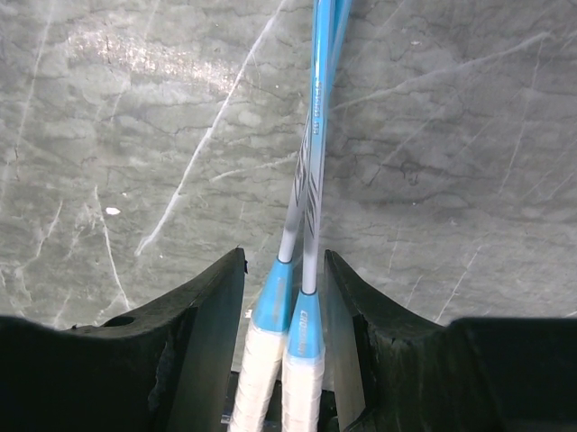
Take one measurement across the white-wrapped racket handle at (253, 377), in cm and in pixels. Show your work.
True size ≈ 2.2 cm
Edges: (240, 375), (273, 382)
Apparent size = √((273 − 240)² + (382 − 375)²) = 34 px
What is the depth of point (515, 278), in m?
0.197
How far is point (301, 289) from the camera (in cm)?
18.2
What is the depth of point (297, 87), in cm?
14.8
